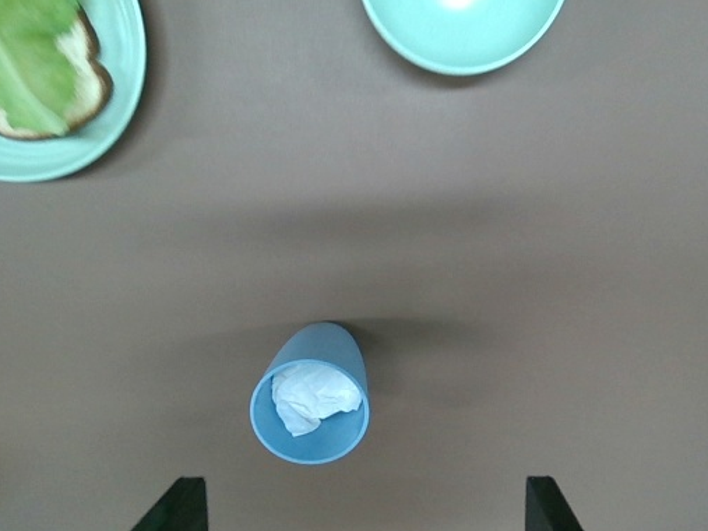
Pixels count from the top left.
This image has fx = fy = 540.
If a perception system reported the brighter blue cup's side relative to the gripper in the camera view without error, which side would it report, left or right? Left
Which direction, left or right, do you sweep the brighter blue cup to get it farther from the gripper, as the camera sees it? Left
